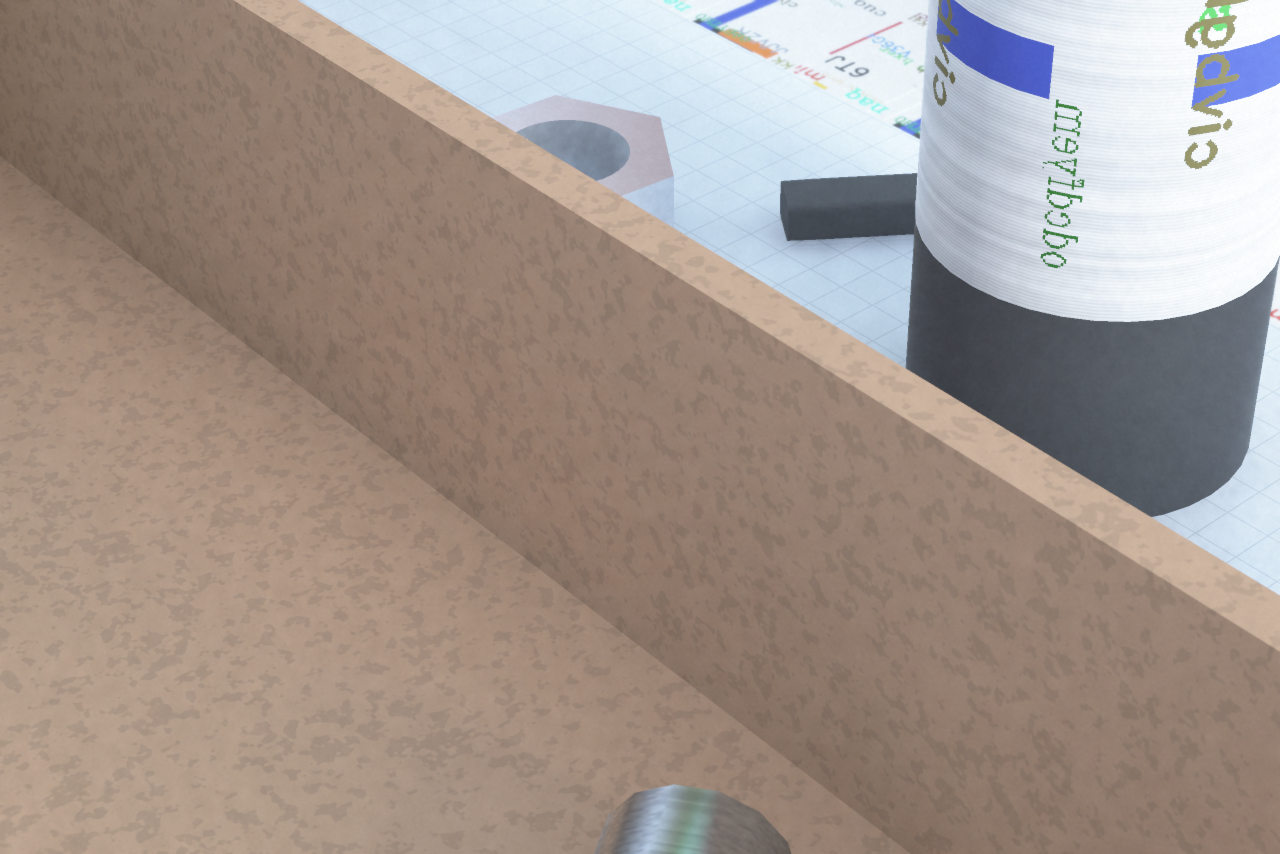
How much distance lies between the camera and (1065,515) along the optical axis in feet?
1.020

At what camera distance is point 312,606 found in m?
0.410

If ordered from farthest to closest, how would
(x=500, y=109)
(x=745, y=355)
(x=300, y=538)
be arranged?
(x=500, y=109) > (x=300, y=538) > (x=745, y=355)

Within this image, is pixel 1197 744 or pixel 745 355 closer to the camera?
pixel 1197 744

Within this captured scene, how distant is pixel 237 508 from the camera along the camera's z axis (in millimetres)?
430

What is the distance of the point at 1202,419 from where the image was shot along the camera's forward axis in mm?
423

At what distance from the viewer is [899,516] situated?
33.6 cm

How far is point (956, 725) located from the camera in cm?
34.5

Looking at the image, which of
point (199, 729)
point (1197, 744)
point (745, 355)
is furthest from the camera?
point (199, 729)

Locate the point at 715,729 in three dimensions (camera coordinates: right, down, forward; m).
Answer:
(0.011, 0.045, 0.386)

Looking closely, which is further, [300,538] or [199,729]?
[300,538]

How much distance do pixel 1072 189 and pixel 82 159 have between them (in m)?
0.198

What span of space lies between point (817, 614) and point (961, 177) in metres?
0.084

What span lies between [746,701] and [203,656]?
0.085 m

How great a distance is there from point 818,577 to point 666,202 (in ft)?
0.471

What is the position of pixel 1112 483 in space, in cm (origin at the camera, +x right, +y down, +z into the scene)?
(7.7, 0.9, 42.6)

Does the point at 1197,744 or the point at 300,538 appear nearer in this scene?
the point at 1197,744

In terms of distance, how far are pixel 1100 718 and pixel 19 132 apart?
27.8 cm

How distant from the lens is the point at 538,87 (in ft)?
1.809

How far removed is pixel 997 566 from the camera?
324 mm

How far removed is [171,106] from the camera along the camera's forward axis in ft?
1.490

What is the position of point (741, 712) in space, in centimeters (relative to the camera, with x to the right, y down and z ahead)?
(1.5, 4.2, 38.6)
